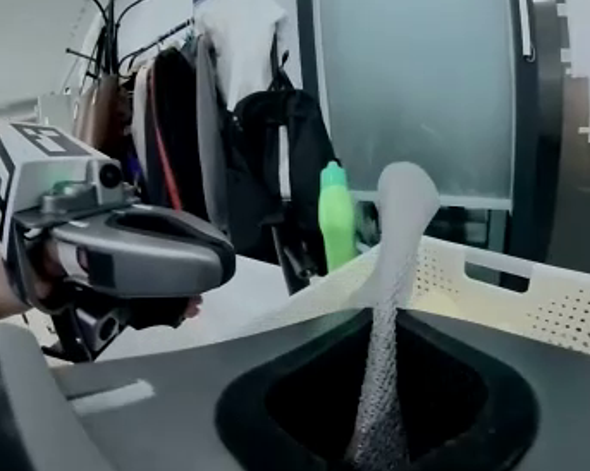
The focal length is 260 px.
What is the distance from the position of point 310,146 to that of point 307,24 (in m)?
0.809

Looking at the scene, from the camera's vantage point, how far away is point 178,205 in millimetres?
942

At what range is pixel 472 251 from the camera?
22.8cm

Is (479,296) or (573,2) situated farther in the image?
(573,2)

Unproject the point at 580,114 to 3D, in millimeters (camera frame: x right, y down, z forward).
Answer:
(963, -386, 473)

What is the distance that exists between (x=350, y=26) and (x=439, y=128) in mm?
629

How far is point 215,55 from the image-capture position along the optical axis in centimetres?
81.0

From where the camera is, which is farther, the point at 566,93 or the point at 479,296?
the point at 566,93

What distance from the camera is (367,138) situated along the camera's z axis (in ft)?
3.642

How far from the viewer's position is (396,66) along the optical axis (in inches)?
34.46

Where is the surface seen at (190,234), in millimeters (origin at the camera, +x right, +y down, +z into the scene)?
(-63, 1, 164)

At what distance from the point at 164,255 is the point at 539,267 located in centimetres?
28.4

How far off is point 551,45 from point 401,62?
60.0cm

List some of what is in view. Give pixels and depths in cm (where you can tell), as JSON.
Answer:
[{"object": "white towel", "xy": [394, 232]}, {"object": "basket", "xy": [566, 318], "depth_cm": 15.4}]

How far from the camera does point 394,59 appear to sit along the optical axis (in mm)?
867

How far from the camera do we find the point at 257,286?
1.759 ft

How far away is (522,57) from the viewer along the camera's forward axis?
0.498 m

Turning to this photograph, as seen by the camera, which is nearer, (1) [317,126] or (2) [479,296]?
(2) [479,296]
